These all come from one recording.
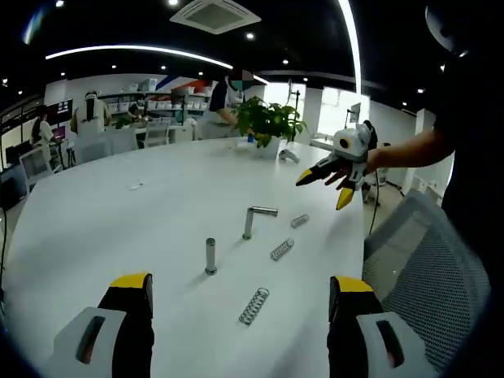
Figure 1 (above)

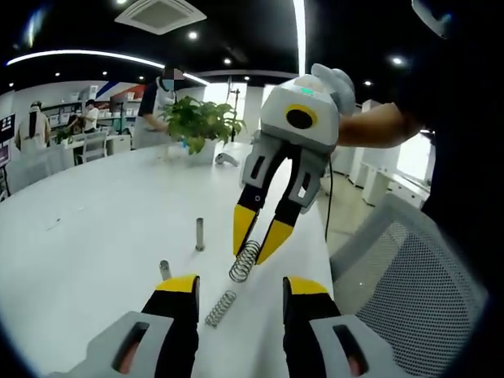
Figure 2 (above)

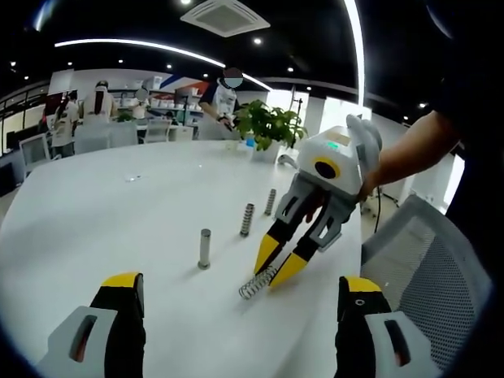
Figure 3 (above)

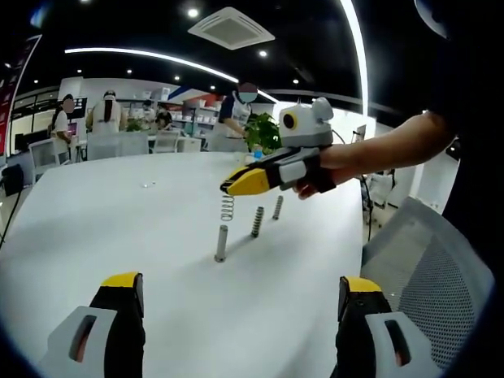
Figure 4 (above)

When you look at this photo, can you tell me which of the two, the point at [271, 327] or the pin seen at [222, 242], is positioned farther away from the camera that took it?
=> the pin seen at [222, 242]
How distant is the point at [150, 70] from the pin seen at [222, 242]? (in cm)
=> 569.5 centimetres
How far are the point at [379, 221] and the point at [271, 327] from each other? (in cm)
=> 387.1 centimetres
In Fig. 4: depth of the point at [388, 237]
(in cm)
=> 28.3 centimetres
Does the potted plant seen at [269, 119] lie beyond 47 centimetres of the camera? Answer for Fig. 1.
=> yes
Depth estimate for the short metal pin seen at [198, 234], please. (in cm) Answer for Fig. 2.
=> 25.2 centimetres
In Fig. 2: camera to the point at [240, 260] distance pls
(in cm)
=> 14.8 centimetres
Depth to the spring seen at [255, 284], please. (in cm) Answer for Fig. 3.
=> 16.1 centimetres
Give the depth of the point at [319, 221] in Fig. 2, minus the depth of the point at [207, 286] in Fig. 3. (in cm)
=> 23.8 centimetres
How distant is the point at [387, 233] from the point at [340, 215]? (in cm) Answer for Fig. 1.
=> 14.6 centimetres
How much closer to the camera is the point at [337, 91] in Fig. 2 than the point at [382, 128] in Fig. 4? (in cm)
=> 365.8 centimetres
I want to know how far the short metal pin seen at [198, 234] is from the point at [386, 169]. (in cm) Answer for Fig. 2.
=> 408.8 centimetres
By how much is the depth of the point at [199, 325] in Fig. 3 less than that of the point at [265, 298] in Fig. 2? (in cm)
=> 6.6 centimetres
